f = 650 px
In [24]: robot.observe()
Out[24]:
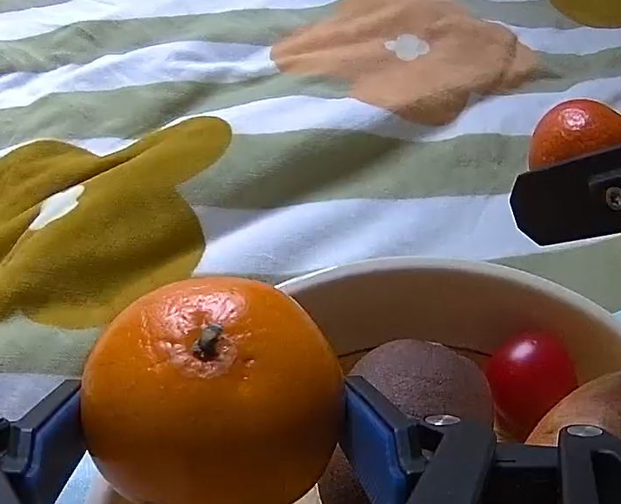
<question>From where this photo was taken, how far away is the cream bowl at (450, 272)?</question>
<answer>9 in.</answer>
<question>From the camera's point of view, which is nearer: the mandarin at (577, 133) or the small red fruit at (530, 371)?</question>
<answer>The mandarin.</answer>
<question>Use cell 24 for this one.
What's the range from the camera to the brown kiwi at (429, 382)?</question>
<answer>7 in.</answer>
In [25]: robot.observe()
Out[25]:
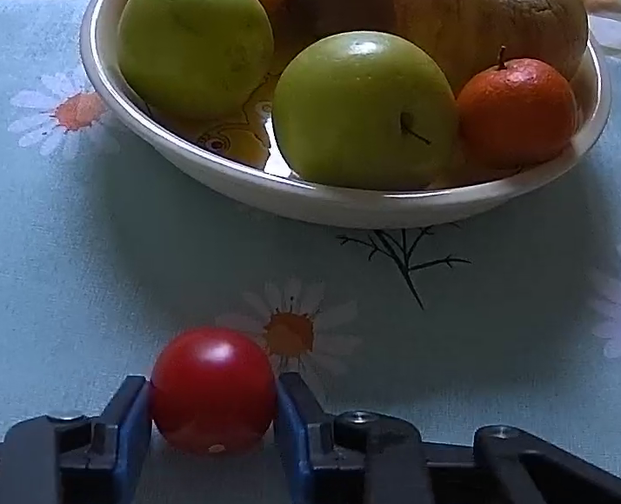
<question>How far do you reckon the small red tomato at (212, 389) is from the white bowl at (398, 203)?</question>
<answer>3 in.</answer>
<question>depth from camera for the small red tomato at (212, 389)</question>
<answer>5 in.</answer>
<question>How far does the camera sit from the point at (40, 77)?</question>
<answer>10 in.</answer>
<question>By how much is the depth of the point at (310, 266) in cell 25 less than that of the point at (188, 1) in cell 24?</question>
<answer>21 in.</answer>
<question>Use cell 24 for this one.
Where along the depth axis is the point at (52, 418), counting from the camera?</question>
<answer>4 in.</answer>
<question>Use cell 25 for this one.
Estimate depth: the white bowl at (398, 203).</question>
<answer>7 in.</answer>
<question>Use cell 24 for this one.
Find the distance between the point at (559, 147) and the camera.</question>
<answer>6 in.</answer>
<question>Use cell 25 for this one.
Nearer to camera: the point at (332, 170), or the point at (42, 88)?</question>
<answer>The point at (332, 170).</answer>
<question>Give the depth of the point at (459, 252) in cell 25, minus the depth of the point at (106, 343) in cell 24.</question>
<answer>3 in.</answer>
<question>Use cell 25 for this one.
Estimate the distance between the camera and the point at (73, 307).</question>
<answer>7 in.</answer>
